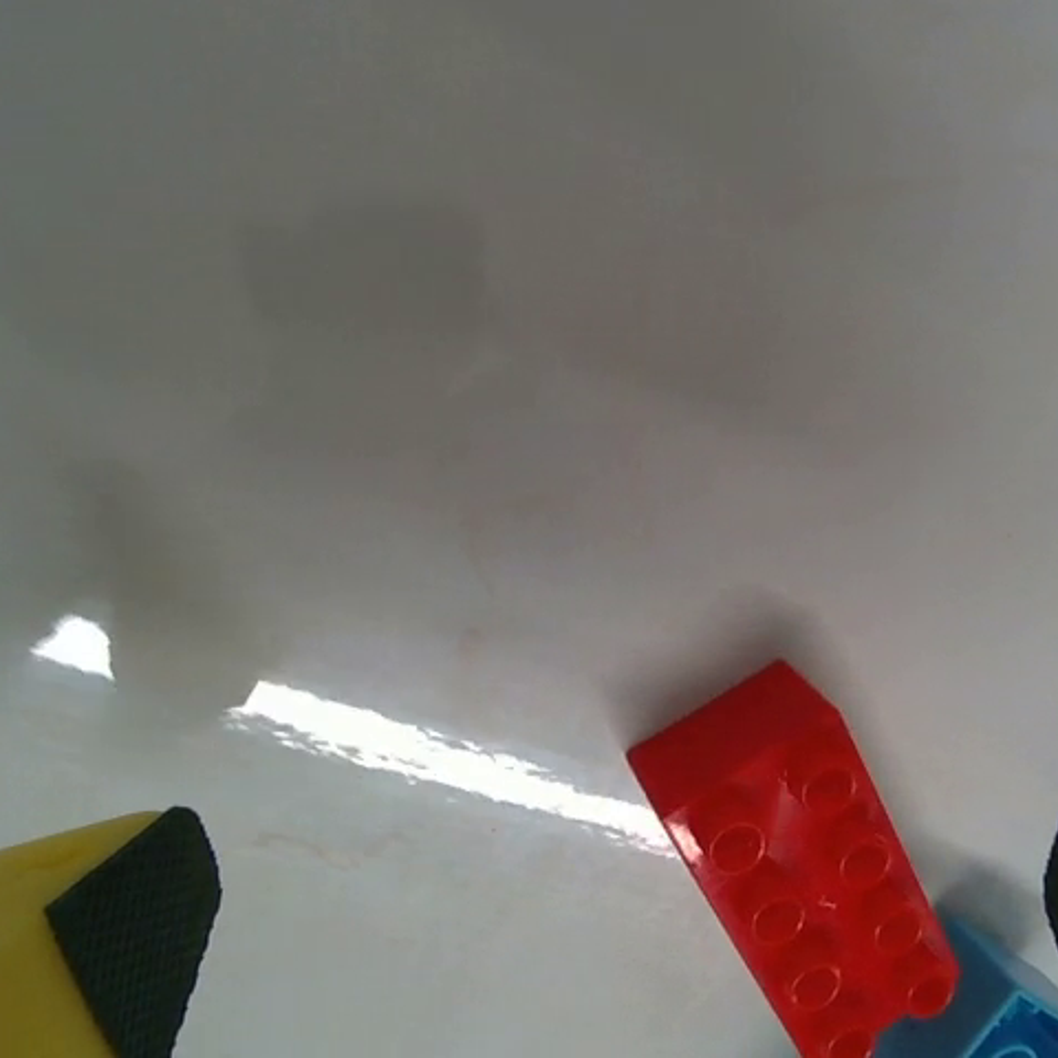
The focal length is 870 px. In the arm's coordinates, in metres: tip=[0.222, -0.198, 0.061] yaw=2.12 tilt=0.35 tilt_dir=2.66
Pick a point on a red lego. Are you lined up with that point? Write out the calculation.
Red lego: pixel (799, 871)
Where the gripper would land: (537, 679)
Offset right in the picture: about 0.036 m
Offset up in the picture: about -0.031 m
Picture right, in the arm's axes = (cos(yaw), sin(yaw)) = (cos(2.12), sin(2.12)) = (-0.522, 0.853)
Picture up, in the arm's axes = (-sin(yaw), cos(yaw)) = (-0.853, -0.522)
Move = offset right * picture right + offset up * picture up = 0.036 * (-0.522, 0.853) + (-0.031) * (-0.853, -0.522) = (0.008, 0.047) m
Goal = tip + move = (0.222, -0.198) + (0.008, 0.047) = (0.230, -0.151) m
Distance to move = sqrt(0.008^2 + 0.047^2) = 0.048 m
Lined up (within 0.02 m)? 0.048 >= 0.02, so no
